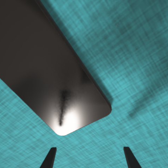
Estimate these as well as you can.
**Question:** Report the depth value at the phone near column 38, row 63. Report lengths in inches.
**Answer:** Close to 4.4 in.

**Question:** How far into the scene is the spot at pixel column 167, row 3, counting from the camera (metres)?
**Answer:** Roughly 0.094 m.

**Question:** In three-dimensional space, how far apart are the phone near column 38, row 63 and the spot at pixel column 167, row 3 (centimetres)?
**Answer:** Approximately 11.4 cm.

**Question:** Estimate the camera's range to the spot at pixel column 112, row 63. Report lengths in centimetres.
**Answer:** That's 11.6 cm.

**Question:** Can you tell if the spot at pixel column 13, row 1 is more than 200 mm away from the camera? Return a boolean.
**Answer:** false

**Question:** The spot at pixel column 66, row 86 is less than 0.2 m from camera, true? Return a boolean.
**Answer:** true

